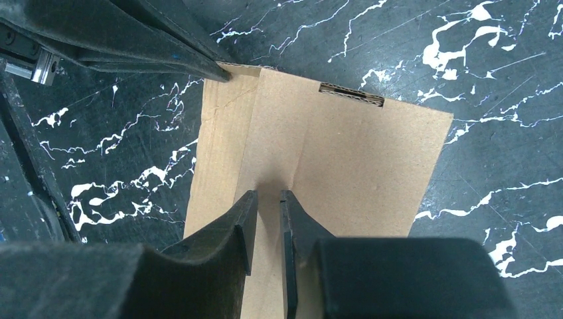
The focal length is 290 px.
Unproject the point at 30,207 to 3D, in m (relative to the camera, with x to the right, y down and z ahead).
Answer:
(-0.241, 0.043, 0.273)

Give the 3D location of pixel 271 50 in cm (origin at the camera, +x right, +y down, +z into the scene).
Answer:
(-0.7, -7.3, 18.7)

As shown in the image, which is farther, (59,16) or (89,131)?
(89,131)

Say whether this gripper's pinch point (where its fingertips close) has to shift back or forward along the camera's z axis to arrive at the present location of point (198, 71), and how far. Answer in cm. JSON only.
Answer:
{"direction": "forward", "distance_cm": 2.1}

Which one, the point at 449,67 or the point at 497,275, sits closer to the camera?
the point at 497,275

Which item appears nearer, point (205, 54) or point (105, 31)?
point (105, 31)

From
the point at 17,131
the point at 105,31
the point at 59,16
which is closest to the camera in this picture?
the point at 59,16

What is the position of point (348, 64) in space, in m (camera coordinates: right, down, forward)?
(0.041, -0.061, 0.177)

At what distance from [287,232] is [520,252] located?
169 mm

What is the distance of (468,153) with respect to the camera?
17.0 cm

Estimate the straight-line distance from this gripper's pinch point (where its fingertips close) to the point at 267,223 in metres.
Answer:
0.016

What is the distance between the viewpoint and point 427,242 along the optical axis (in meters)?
0.034

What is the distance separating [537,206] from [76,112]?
333mm

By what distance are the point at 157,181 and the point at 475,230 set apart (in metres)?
0.227

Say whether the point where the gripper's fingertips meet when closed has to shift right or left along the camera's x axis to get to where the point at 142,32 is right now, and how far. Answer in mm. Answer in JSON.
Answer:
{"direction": "left", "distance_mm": 51}

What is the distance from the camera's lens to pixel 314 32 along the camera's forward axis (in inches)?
7.05

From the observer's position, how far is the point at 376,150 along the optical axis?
0.441ft

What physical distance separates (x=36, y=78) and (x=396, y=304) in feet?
0.601

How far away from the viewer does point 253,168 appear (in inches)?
5.96

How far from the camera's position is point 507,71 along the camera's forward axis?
0.158 metres

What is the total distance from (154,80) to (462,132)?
210mm

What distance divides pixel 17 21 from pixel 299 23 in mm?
141

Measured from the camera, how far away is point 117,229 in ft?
0.813

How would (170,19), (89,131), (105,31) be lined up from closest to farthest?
(105,31)
(170,19)
(89,131)

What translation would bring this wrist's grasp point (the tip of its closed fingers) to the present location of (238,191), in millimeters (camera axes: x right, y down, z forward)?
(-16, -2, 7)

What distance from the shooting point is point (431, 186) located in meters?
0.178

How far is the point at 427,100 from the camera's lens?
17.0 centimetres
